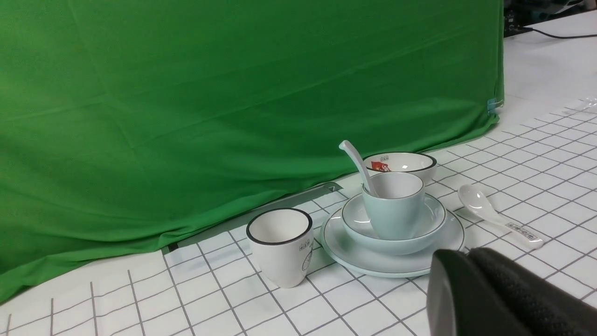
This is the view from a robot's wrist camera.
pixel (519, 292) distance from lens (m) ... 0.09
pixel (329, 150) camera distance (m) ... 0.71
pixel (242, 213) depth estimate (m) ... 0.66
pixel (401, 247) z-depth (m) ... 0.48
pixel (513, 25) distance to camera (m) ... 1.55
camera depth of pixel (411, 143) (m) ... 0.78
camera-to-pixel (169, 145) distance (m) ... 0.59
